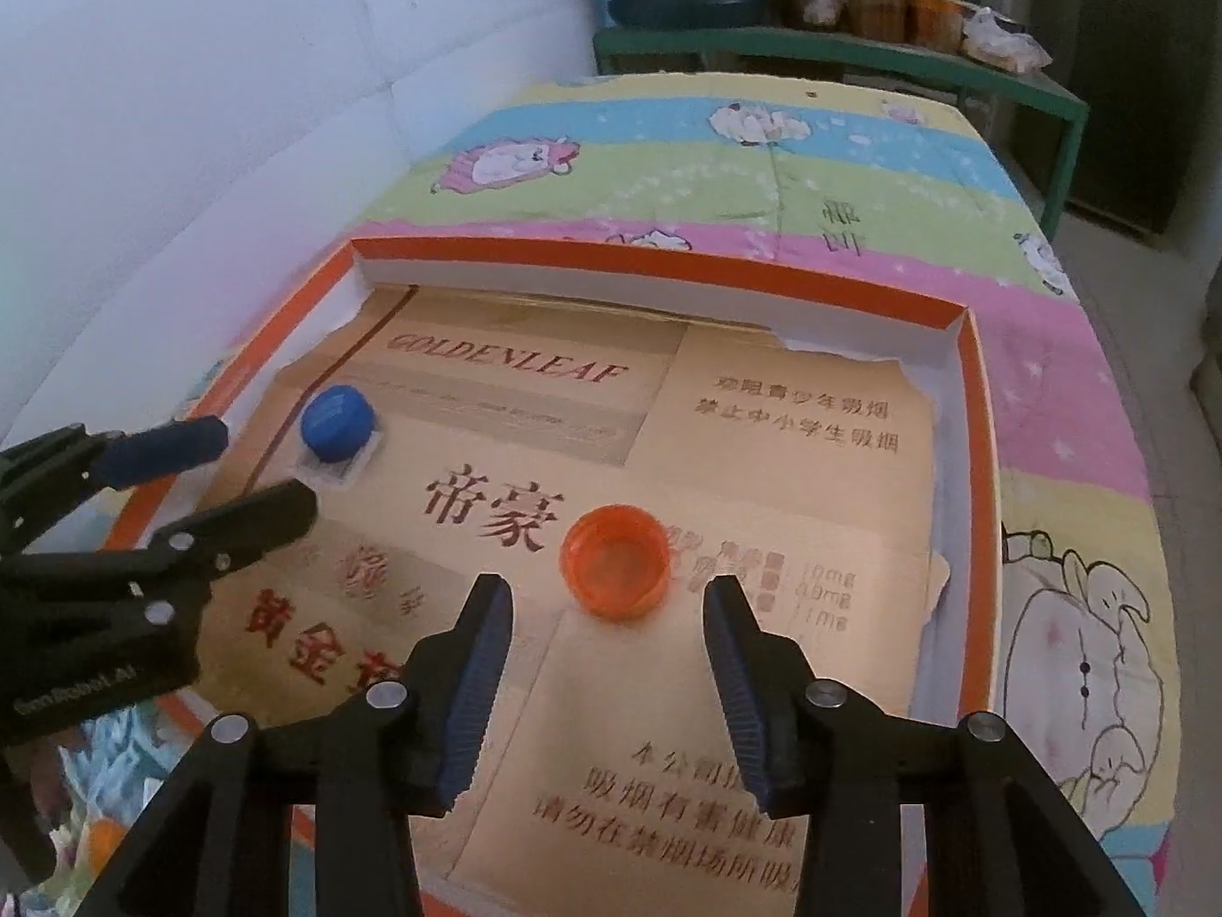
The orange cap at (614, 558) has a width of 3.0 centimeters.
Of the two, the orange cap at (614, 558) and the blue cap at (337, 421), the one nearest the camera is the orange cap.
